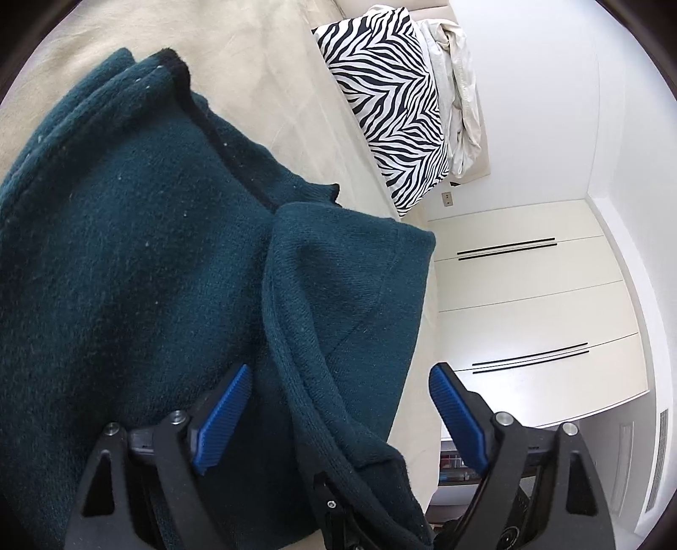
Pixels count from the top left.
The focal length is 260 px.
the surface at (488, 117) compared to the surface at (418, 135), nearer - the surface at (418, 135)
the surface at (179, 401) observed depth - 0.1 m
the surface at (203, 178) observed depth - 0.1 m
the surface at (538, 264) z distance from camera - 1.8 m
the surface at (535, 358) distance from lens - 1.5 m
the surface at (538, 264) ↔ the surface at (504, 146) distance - 1.0 m
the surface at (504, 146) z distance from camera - 1.6 m
